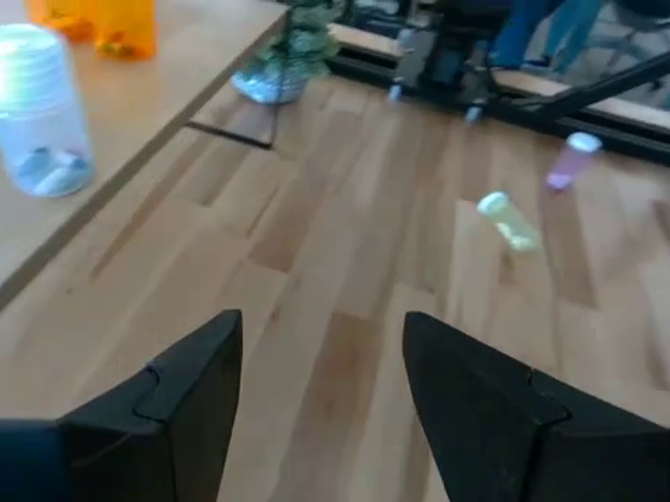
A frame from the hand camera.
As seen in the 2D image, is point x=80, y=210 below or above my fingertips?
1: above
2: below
1: above
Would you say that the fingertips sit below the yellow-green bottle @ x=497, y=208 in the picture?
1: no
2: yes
2: yes
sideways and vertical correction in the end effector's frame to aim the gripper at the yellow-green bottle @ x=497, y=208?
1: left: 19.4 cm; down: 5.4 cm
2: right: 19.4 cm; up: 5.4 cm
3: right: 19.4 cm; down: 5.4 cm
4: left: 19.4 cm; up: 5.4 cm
3: right: 19.4 cm; down: 5.4 cm
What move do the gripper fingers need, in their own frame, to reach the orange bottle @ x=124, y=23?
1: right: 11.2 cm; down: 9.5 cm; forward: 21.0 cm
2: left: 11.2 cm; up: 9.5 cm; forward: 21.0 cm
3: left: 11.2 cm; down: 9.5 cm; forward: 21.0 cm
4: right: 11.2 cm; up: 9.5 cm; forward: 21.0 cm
2: left: 11.2 cm; up: 9.5 cm; forward: 21.0 cm
